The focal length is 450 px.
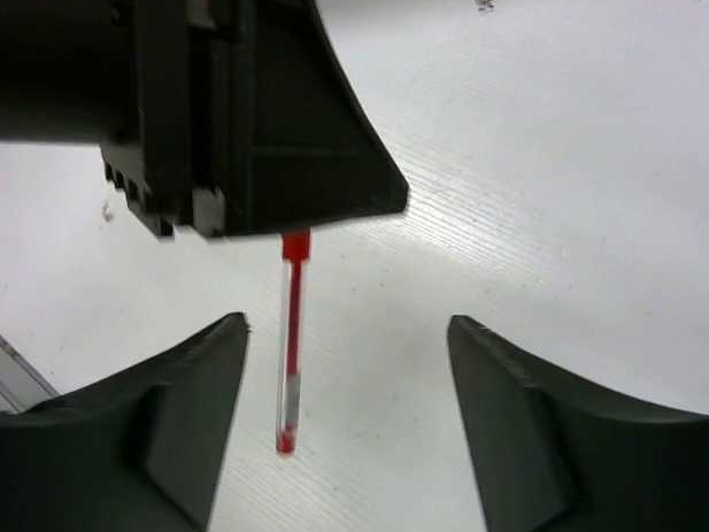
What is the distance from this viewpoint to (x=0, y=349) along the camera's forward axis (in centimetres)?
37.8

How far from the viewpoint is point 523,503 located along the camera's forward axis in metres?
0.086

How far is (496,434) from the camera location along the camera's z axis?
0.101 metres

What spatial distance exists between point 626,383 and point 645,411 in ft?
0.732

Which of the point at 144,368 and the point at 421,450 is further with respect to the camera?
the point at 421,450

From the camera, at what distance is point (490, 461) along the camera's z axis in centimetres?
10.7

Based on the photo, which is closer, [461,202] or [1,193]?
[461,202]

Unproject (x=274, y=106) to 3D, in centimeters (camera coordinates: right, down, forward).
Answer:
(-2.2, -4.4, 12.5)

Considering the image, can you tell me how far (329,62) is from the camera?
0.128 metres

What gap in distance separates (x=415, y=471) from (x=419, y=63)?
287mm

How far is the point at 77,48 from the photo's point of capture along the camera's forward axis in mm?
90

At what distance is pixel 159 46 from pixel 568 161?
275mm

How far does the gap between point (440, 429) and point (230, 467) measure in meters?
0.143

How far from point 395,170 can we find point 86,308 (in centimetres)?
31.9

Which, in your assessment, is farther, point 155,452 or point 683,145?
point 683,145

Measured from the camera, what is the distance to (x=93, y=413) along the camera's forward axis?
68mm

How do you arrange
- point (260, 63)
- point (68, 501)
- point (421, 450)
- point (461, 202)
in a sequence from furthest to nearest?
point (461, 202) > point (421, 450) > point (260, 63) > point (68, 501)

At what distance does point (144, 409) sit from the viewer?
0.080 metres

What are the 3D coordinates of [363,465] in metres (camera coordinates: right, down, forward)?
(0.006, 0.125, 0.282)

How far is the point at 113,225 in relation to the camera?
14.99 inches

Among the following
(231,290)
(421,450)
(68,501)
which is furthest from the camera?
(231,290)

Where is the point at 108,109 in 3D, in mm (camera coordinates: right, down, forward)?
(-55, -35, 98)

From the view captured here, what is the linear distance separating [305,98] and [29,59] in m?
0.067
